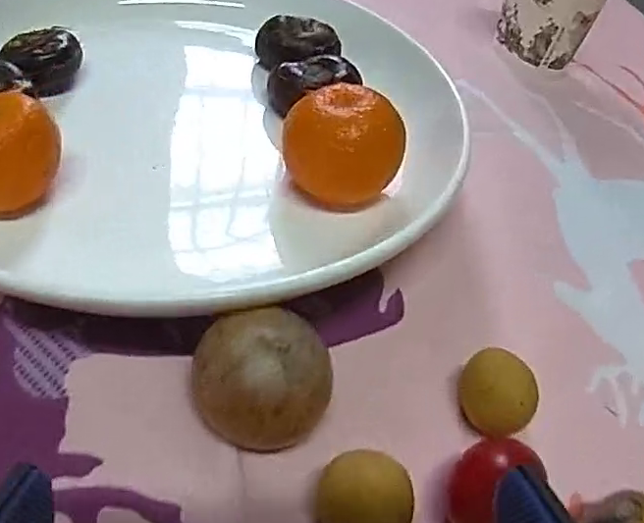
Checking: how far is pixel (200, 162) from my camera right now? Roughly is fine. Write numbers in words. twenty-four centimetres
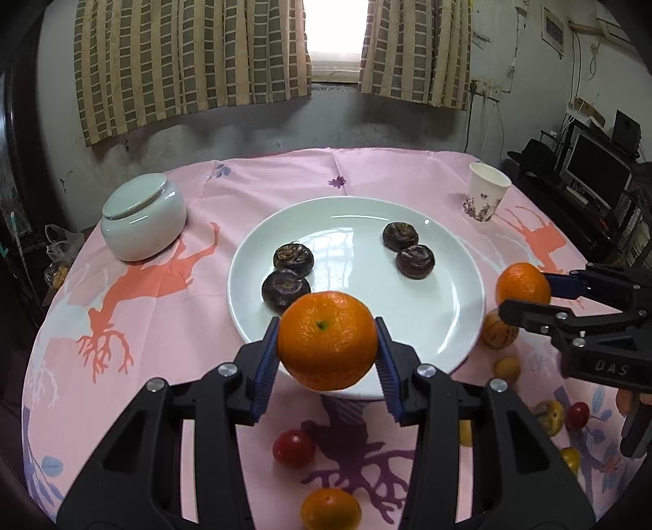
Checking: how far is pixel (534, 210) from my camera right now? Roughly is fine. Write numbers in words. thirty-seven centimetres
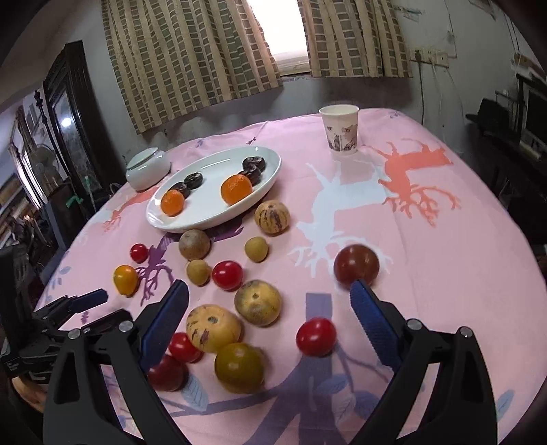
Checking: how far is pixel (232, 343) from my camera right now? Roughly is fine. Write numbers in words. fourteen centimetres
